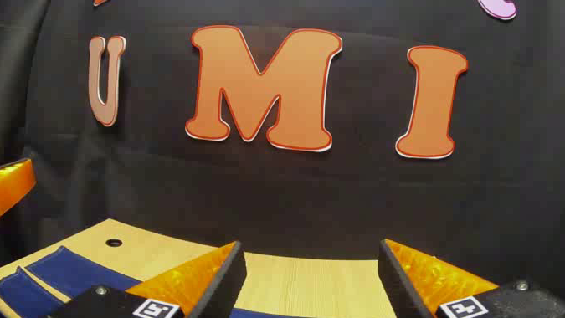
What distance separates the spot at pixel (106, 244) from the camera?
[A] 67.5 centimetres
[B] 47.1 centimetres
[A] 67.5 centimetres
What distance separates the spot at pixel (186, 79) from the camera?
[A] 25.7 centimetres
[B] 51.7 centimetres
[B] 51.7 centimetres
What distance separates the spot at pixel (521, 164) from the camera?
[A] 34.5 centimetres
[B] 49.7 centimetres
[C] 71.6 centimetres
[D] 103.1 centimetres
[B] 49.7 centimetres
